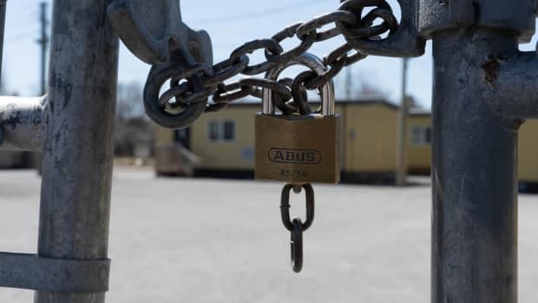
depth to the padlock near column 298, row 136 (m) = 0.583
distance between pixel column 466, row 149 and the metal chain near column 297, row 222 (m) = 0.126
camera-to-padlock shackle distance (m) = 0.580
